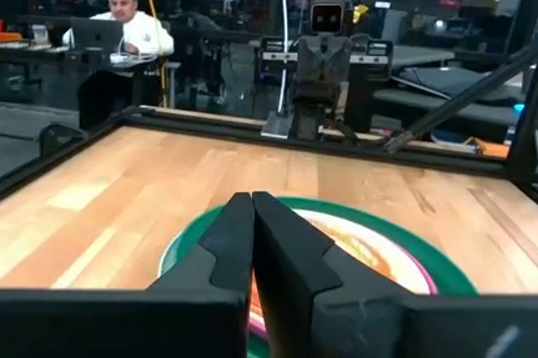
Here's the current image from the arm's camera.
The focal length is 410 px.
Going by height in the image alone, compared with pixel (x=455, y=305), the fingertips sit higher.
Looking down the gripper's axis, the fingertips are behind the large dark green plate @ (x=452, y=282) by 19.4 cm.
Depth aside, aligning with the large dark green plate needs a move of 20.4 cm to the right and 18.7 cm down.
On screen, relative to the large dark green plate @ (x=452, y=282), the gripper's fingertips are higher.
